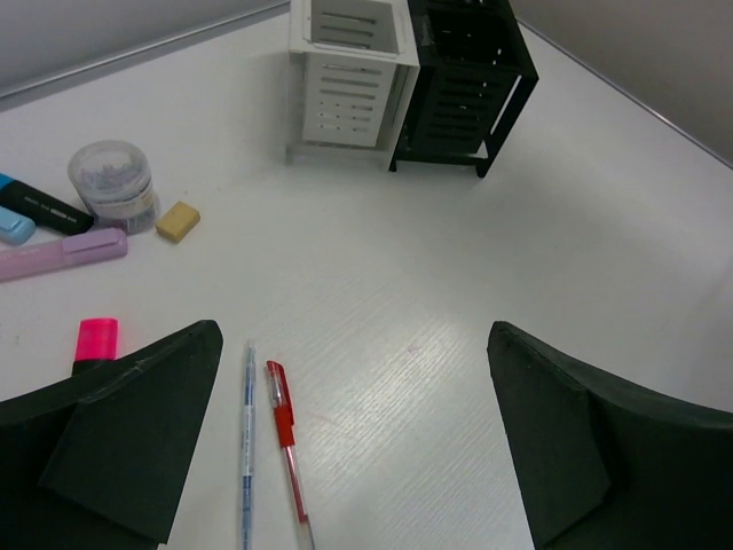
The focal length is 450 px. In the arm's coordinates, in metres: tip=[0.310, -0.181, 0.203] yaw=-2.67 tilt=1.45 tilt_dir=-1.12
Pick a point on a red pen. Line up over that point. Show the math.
Red pen: at (276, 372)
Spot straight below the gripper: (318, 453)
Offset right in the image ~ -0.035 m
Offset up in the image ~ 0.057 m
Image right, in the arm's axes = (cos(yaw), sin(yaw)) = (cos(-2.67), sin(-2.67)) = (-0.891, -0.454)
Image up, in the arm's axes = (-sin(yaw), cos(yaw)) = (0.454, -0.891)
Move = offset right * image right + offset up * image up = -0.035 * (-0.891, -0.454) + 0.057 * (0.454, -0.891) = (0.057, -0.035) m
Target = tip + move = (0.310, -0.181) + (0.057, -0.035) = (0.367, -0.216) m
Length of the move = sqrt(0.057**2 + (-0.035)**2) = 0.067 m
Lined up to begin with (within 0.02 m)? 0.067 >= 0.02, so no
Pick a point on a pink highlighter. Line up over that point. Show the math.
Pink highlighter: at (103, 245)
Spot straight below the gripper: (318, 453)
Offset right in the image ~ -0.184 m
Offset up in the image ~ 0.151 m
Image right, in the arm's axes = (cos(yaw), sin(yaw)) = (cos(-2.67), sin(-2.67)) = (-0.891, -0.454)
Image up, in the arm's axes = (-sin(yaw), cos(yaw)) = (0.454, -0.891)
Move = offset right * image right + offset up * image up = -0.184 * (-0.891, -0.454) + 0.151 * (0.454, -0.891) = (0.232, -0.051) m
Target = tip + move = (0.310, -0.181) + (0.232, -0.051) = (0.542, -0.232) m
Length of the move = sqrt(0.232**2 + (-0.051)**2) = 0.238 m
Lined up to begin with (within 0.02 m)? 0.238 >= 0.02, so no
